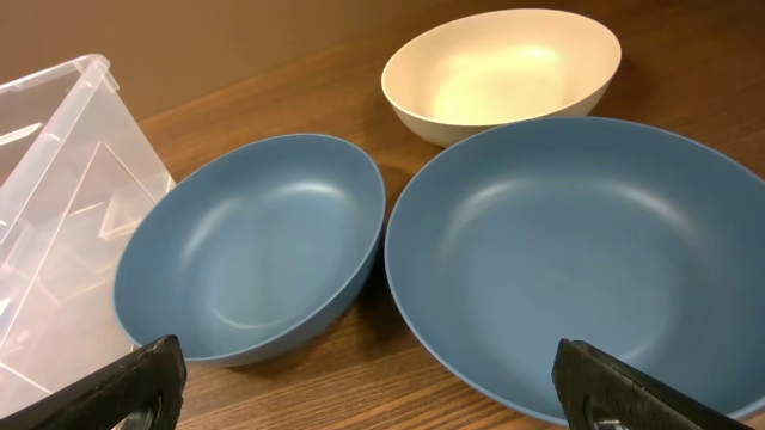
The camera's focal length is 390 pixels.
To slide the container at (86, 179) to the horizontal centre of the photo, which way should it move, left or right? Right
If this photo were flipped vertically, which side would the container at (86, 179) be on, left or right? Left
